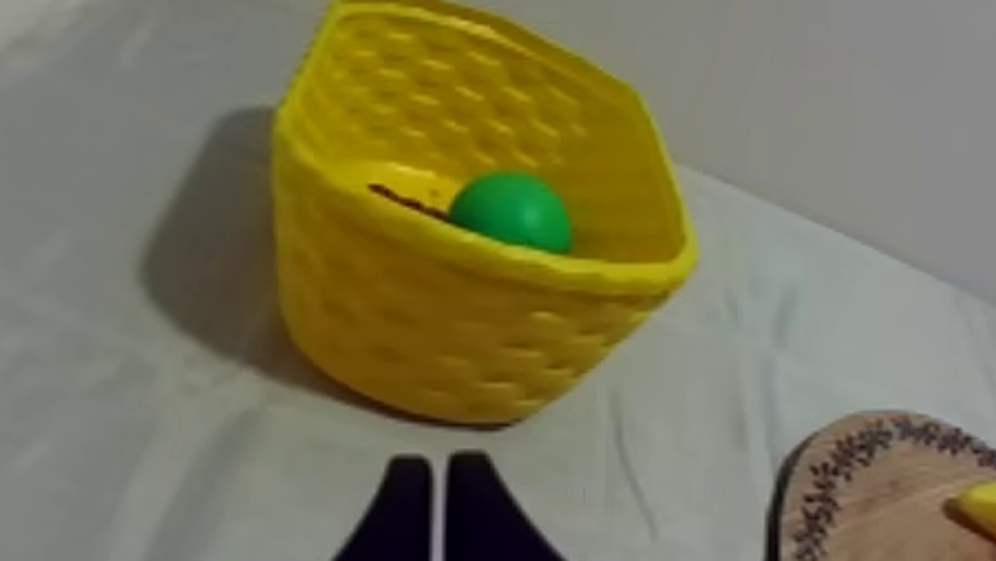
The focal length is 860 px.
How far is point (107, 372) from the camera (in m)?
0.36
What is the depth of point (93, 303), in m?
0.39
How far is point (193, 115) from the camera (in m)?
0.54
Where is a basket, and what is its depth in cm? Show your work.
Location: (458, 323)
Endpoints: (277, 126), (645, 315)
Apparent size = sqrt((645 - 277)**2 + (315 - 126)**2) = 414 px
Physical size ~ 16.2 cm
Distance from the camera = focal length * physical size / apparent size = 860 * 16.2 / 414 = 33.7 cm
